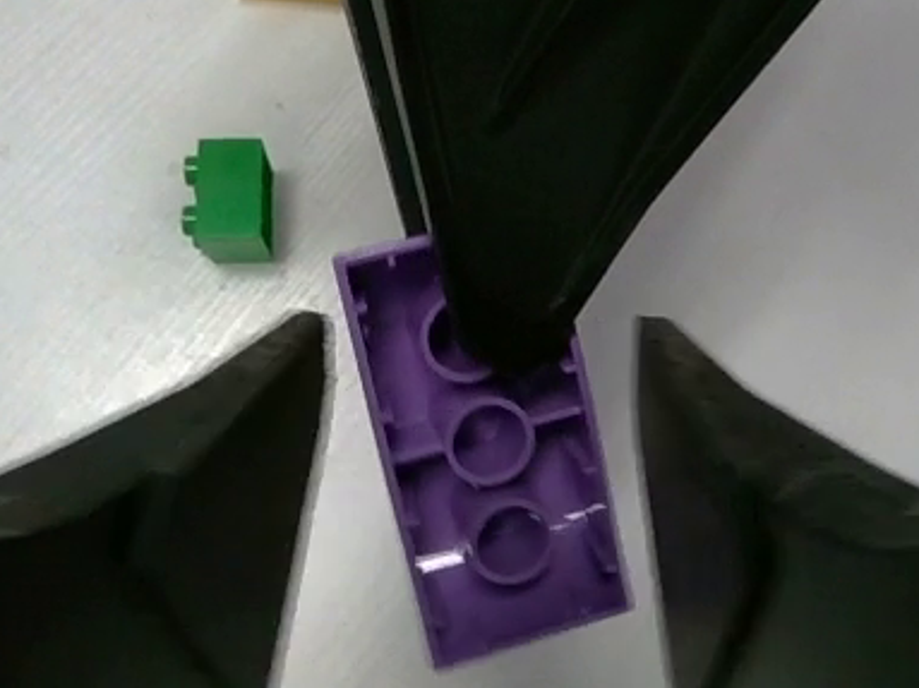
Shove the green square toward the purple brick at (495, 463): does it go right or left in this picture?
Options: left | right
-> right
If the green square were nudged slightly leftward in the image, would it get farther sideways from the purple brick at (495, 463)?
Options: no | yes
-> yes
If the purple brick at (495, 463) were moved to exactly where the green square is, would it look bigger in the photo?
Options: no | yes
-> no
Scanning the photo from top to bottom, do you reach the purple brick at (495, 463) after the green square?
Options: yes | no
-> yes
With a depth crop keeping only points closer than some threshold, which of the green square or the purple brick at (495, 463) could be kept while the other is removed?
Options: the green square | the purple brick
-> the purple brick
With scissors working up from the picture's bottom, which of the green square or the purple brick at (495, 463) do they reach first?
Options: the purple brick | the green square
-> the purple brick
